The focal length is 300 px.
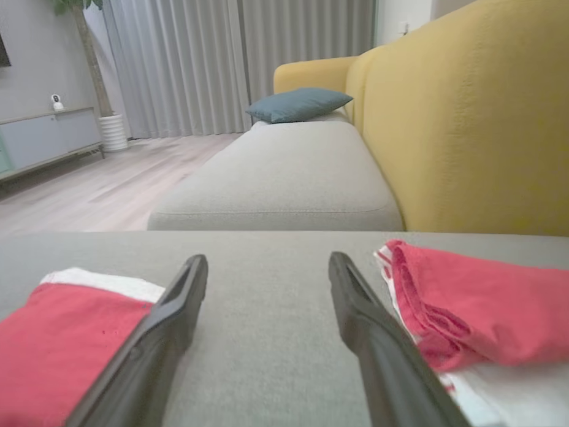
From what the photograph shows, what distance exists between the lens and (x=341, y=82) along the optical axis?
2.624 metres

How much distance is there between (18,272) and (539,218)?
30.08 inches

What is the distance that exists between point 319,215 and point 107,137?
129.51 inches

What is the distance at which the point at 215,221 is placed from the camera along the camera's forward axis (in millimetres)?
623

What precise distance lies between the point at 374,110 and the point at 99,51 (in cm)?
355.8

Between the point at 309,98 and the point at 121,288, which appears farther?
the point at 309,98

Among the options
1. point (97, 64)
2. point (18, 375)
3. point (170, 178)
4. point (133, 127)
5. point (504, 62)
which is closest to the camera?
point (18, 375)

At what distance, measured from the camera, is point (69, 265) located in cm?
37.2

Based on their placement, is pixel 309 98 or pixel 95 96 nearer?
pixel 309 98

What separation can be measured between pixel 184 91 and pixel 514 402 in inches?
161.79

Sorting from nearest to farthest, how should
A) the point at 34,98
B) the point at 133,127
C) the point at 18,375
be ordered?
the point at 18,375, the point at 34,98, the point at 133,127

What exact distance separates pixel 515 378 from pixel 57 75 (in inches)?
148.10

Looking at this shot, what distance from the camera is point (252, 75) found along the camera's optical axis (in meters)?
3.590

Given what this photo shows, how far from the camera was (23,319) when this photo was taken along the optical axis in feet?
0.685

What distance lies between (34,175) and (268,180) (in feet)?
9.386

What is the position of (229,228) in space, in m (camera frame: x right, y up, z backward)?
(-0.114, -0.031, -0.617)

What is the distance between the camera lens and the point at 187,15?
3396mm

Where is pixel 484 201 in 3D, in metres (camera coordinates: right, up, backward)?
(0.313, 0.018, -0.493)

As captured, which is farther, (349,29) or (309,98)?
(349,29)

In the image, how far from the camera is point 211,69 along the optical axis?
358.4 cm

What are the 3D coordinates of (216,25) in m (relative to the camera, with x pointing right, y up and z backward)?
(-0.746, 2.056, -3.409)

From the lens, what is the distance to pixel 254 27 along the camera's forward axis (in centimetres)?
340.0

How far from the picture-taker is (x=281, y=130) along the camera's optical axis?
1.343 m
